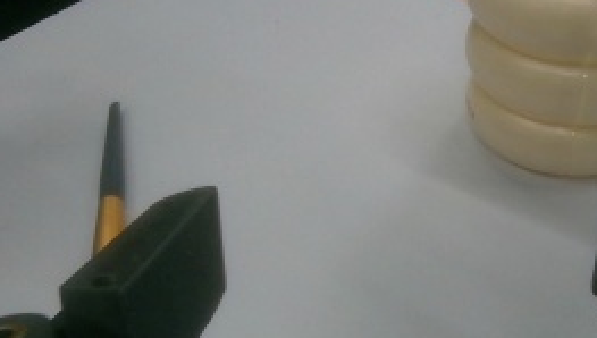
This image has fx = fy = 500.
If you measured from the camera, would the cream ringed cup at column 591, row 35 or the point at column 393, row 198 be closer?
cream ringed cup at column 591, row 35
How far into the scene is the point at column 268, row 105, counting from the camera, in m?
0.332
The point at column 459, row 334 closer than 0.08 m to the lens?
no
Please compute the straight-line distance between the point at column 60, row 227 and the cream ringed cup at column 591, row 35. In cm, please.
28.3
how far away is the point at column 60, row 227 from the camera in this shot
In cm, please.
29.5
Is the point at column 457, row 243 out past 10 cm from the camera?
yes
